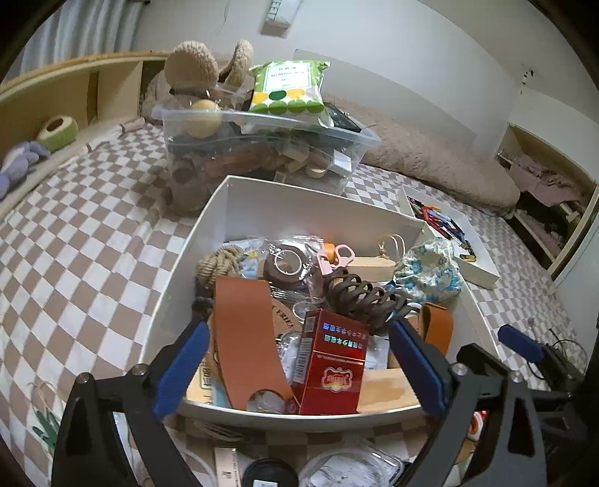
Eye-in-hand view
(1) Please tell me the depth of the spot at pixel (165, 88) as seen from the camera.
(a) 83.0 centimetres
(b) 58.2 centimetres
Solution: b
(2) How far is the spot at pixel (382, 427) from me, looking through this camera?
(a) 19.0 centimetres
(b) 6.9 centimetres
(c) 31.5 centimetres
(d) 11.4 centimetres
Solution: a
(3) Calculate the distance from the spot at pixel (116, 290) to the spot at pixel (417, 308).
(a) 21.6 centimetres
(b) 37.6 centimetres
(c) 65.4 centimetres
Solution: b
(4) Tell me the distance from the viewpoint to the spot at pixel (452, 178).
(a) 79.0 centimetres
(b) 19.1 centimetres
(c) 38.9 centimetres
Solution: a
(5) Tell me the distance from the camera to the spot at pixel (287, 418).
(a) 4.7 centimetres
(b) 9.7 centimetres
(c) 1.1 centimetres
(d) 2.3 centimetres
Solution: b
